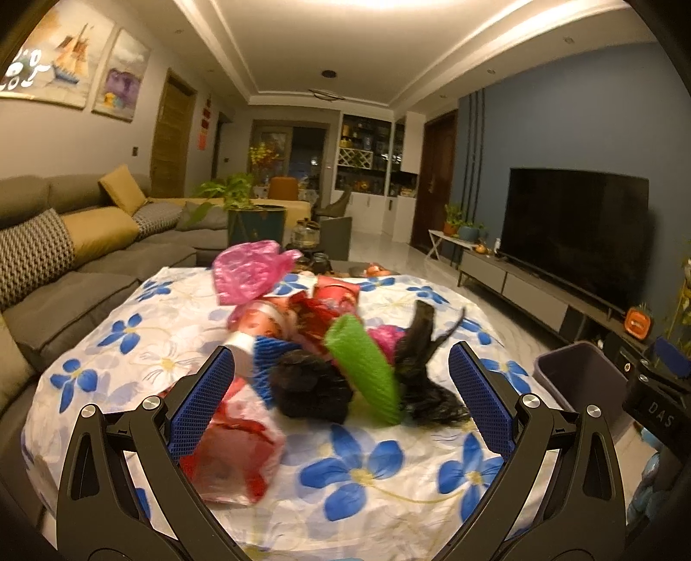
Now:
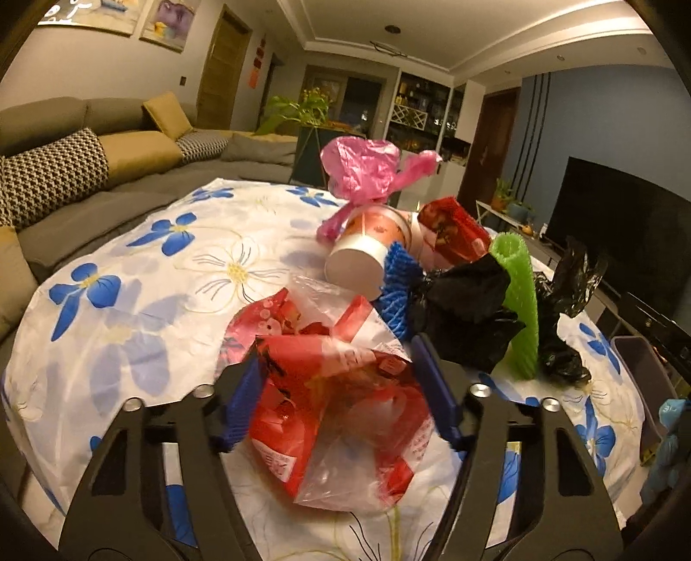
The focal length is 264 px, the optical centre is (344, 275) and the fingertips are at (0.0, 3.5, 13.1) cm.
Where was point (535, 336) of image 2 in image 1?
[383, 393]
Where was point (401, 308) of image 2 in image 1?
[268, 382]
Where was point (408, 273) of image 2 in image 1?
[276, 355]
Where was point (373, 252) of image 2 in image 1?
[244, 345]
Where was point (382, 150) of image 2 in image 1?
[262, 250]
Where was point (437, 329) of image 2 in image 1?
[284, 398]
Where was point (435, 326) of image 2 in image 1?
[281, 396]
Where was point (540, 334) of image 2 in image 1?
[405, 386]
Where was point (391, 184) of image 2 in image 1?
[263, 284]
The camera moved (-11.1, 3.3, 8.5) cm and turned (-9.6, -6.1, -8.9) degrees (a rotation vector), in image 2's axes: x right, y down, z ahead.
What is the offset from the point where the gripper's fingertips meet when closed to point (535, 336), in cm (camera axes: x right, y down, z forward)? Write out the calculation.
In image 1: (383, 393)
Lens distortion: too large to triangulate
Depth by eye ≈ 17.5 cm
Right of the camera ≈ 16.2 cm
Down from the camera ≈ 5.1 cm
Offset = (right, down, depth) − fingertips = (16.2, 5.1, 17.5) − (0.0, 3.5, 13.1) = (16.2, 1.6, 4.4) cm
Would the fingertips close on that exact spot? no
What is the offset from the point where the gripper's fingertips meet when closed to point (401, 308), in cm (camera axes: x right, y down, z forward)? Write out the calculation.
In image 1: (268, 382)
Lens distortion: too large to triangulate
Depth by eye ≈ 19.8 cm
Right of the camera = (x − centre x) × depth ÷ focal length = (401 − 344) × 19.8 ÷ 264 = 4.3 cm
Down from the camera = (y − centre y) × depth ÷ focal length = (308 − 275) × 19.8 ÷ 264 = 2.5 cm
Offset = (right, down, depth) − fingertips = (4.3, 2.5, 19.8) − (0.0, 3.5, 13.1) = (4.3, -1.0, 6.7) cm
Would the fingertips close on that exact spot? no
